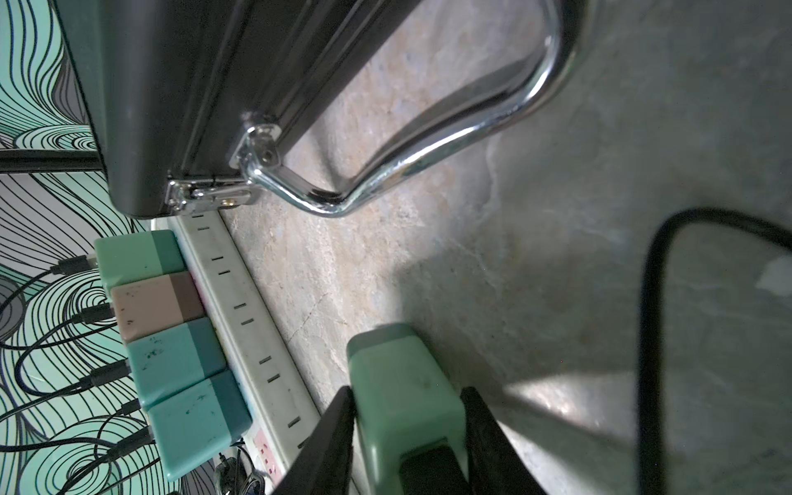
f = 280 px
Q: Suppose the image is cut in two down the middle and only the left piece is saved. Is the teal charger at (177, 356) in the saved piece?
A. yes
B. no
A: A
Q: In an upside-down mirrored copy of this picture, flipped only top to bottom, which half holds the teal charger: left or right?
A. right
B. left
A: B
